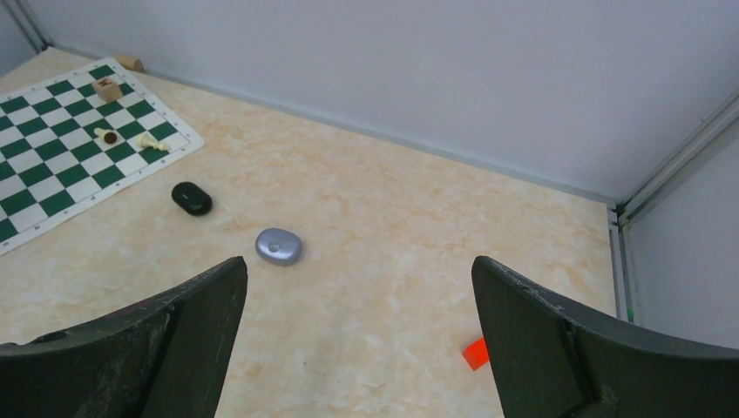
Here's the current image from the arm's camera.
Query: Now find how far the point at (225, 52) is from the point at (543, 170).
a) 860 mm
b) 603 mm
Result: b) 603 mm
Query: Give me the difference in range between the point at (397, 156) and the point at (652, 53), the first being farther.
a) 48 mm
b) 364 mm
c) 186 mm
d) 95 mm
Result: c) 186 mm
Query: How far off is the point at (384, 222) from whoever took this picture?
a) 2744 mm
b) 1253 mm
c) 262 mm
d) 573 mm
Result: d) 573 mm
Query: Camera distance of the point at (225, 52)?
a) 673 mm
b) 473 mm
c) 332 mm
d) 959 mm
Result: a) 673 mm
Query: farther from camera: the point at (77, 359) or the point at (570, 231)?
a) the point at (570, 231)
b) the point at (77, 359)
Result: a) the point at (570, 231)
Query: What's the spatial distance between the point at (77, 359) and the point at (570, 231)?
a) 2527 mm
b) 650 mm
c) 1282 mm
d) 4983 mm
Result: b) 650 mm
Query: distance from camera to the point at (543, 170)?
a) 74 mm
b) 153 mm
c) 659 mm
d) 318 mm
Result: c) 659 mm
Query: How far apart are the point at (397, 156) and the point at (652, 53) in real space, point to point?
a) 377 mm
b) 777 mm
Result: a) 377 mm
